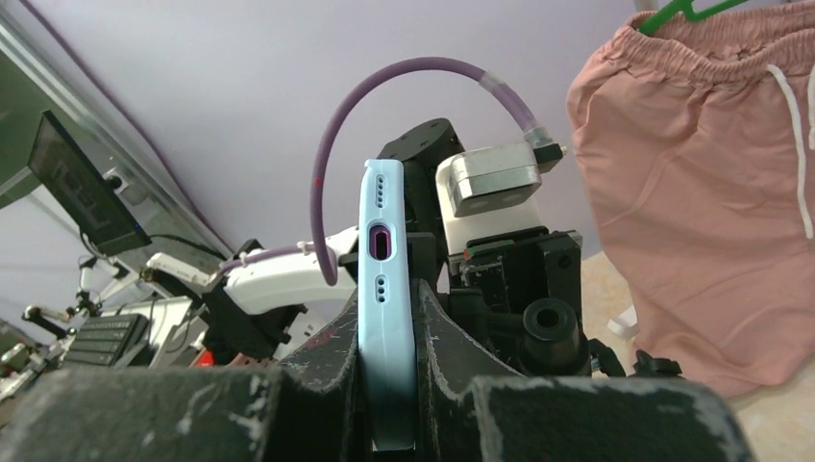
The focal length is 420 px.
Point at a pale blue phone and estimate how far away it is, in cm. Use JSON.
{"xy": [382, 281], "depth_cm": 10.2}
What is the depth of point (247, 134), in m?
0.68
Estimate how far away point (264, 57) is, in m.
0.63
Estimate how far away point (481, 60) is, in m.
0.65
